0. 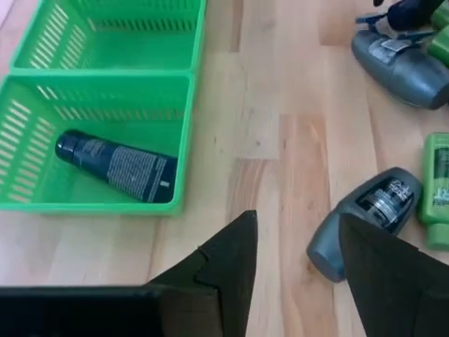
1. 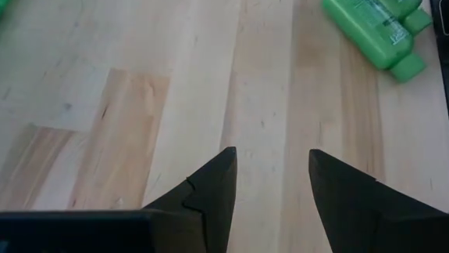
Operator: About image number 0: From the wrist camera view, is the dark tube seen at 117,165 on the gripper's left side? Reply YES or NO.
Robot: YES
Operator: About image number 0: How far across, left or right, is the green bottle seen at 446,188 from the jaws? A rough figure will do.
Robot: right by 13 cm
